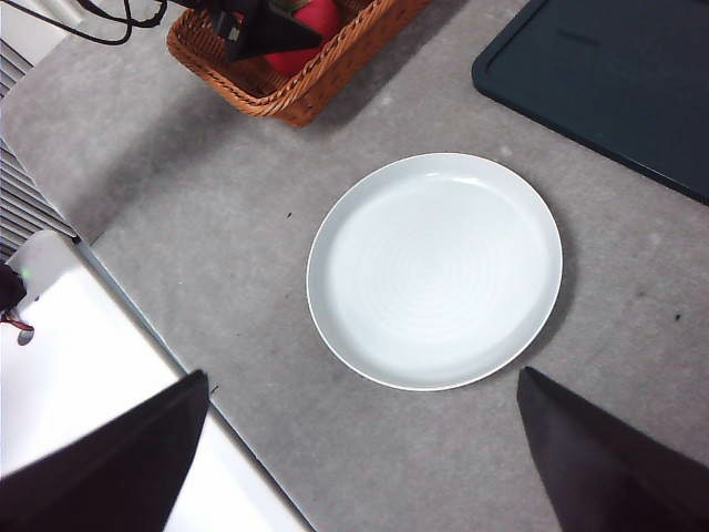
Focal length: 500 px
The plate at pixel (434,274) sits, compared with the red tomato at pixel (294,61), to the right in the photo.
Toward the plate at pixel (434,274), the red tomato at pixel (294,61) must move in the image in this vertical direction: down.
